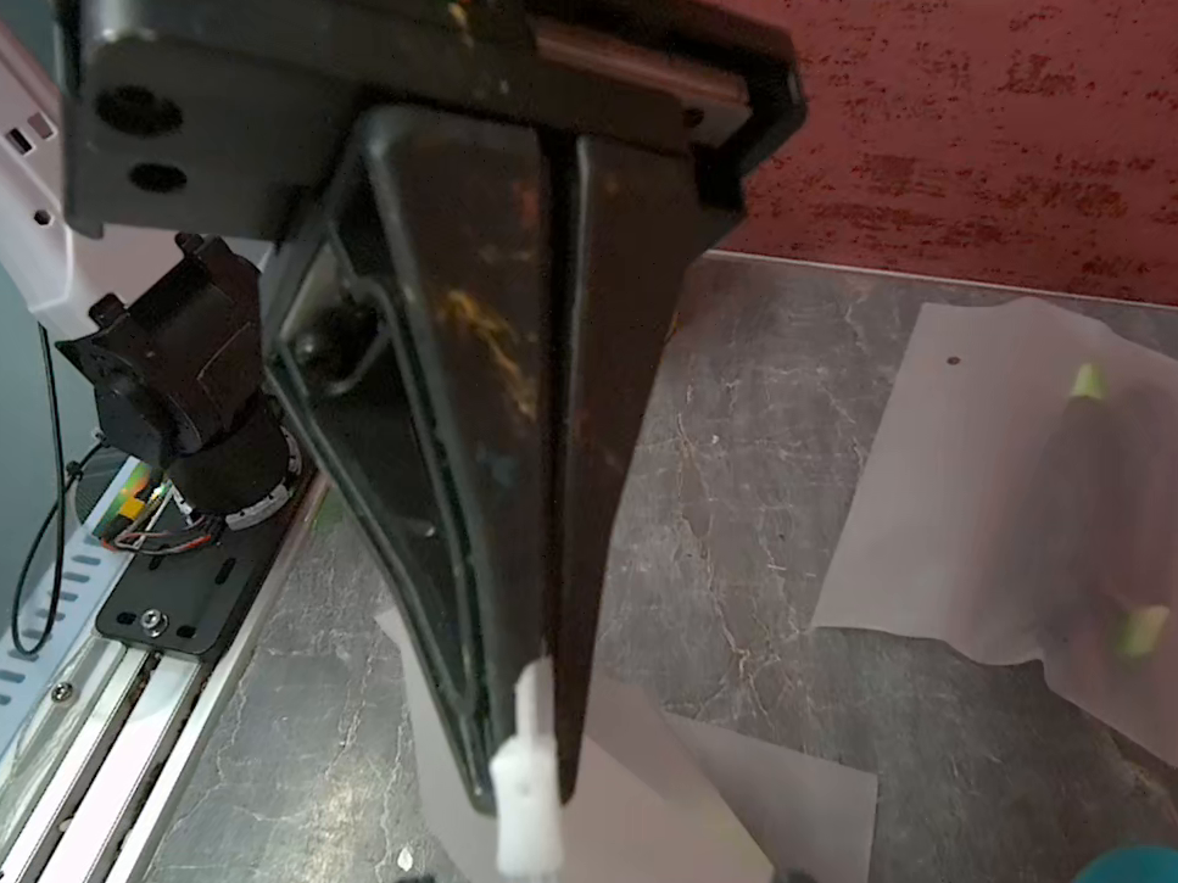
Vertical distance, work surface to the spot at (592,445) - 30.3 cm.
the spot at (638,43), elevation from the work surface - 32.4 cm.
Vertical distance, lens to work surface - 38.3 cm.
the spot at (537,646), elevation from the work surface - 29.2 cm.
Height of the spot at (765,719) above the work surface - 0.0 cm.
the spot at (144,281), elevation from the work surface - 15.6 cm.
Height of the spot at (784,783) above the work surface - 0.0 cm.
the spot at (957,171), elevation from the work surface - 3.9 cm.
